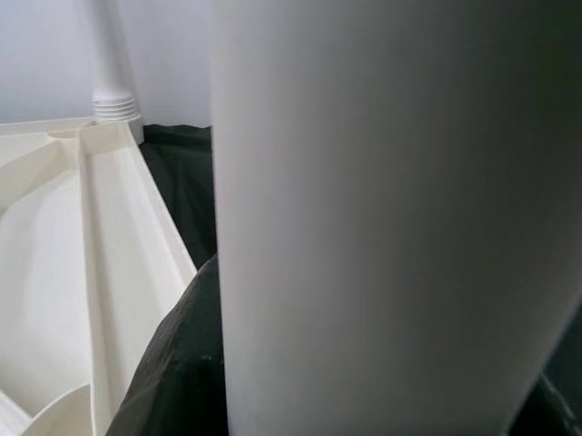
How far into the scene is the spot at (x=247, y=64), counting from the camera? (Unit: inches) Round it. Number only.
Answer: 2
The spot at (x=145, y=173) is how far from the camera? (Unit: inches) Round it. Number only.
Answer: 13
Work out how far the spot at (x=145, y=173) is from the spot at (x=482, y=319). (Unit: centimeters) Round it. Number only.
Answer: 32
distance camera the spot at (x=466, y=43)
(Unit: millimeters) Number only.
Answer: 42
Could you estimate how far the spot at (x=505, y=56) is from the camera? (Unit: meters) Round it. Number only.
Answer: 0.04
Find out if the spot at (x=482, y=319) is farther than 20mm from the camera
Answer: Yes.
